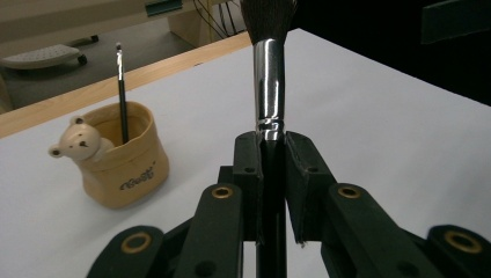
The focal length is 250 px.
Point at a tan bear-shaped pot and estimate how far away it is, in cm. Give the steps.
Location: (125, 169)
Edge pixels: (92, 111), (126, 204)
Apparent size = √((126 - 92)² + (204 - 111)²) = 99 px
True size ≈ 9.6 cm
Depth = focal length × true size / apparent size = 250 × 9.6 / 99 = 24.2 cm
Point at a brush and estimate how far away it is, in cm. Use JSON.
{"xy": [123, 112], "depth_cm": 24.8}
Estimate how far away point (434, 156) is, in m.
0.306
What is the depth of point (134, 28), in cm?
208.7
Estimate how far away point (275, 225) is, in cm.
8.6
